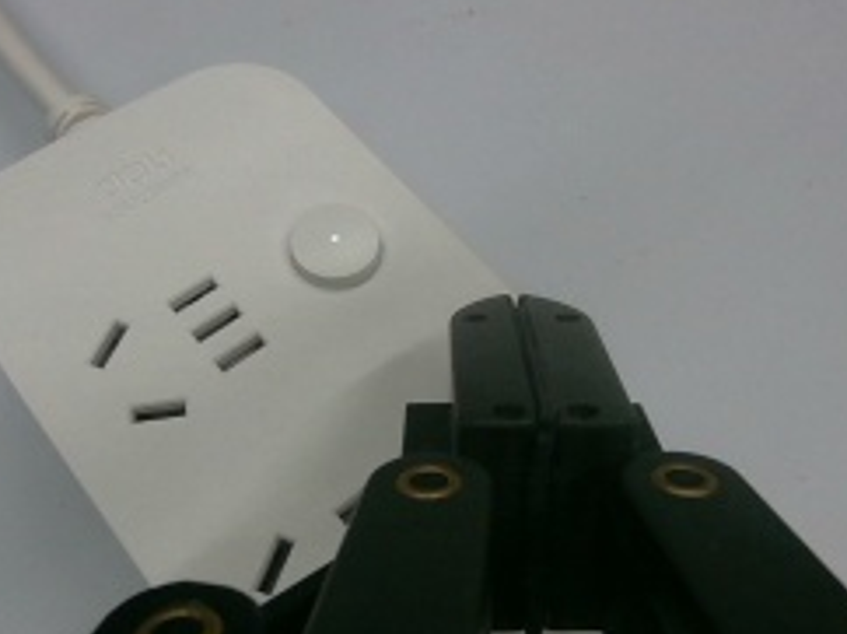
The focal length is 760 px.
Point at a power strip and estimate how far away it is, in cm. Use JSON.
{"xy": [211, 281], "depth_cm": 11.9}
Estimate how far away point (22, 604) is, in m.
0.126
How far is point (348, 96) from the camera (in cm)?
17.6
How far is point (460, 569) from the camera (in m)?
0.064
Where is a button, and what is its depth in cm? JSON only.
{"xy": [334, 246], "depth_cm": 12.0}
